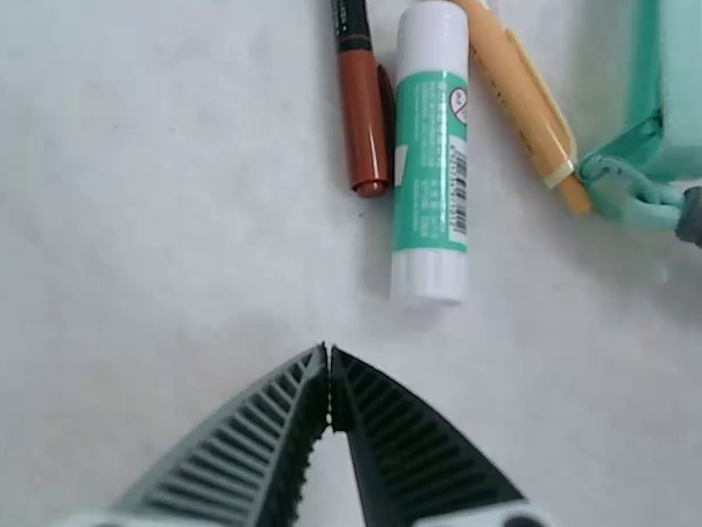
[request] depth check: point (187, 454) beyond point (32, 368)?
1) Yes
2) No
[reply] 2)
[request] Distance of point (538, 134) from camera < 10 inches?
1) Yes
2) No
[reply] 1)
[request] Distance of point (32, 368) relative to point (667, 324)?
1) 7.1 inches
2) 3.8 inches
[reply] 1)
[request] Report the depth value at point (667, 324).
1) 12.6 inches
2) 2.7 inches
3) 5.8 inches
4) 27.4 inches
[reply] 3)
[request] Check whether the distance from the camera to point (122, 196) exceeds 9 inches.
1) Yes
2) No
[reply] 2)
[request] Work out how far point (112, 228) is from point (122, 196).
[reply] 0.4 inches.
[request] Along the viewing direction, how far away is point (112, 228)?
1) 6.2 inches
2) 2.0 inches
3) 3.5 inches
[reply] 1)
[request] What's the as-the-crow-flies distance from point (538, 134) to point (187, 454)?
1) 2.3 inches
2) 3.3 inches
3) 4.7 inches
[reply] 3)
